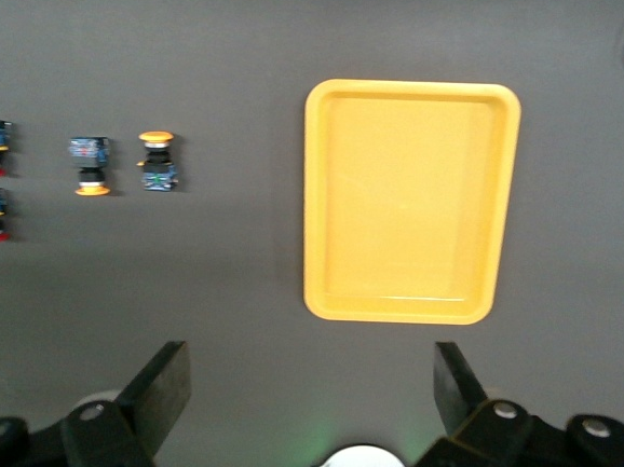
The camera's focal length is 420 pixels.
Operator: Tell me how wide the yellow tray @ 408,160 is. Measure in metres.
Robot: Roughly 0.265 m.
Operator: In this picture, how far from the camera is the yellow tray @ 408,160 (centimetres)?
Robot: The yellow tray @ 408,160 sits about 56.1 cm away.
